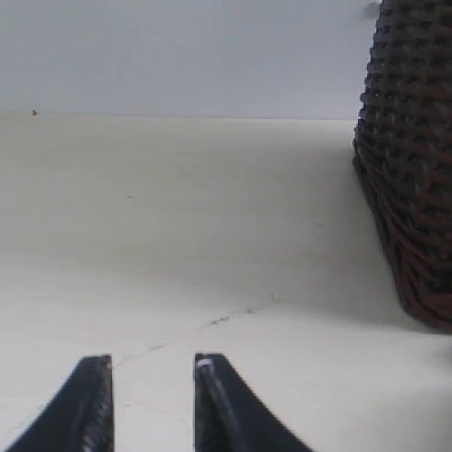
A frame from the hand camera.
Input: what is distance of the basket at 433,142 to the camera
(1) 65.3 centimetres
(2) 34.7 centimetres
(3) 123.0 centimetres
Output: 2
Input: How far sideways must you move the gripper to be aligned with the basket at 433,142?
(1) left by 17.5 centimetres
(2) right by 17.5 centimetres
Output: 2
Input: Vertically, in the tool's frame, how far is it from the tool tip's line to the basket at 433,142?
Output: up by 1.0 centimetres
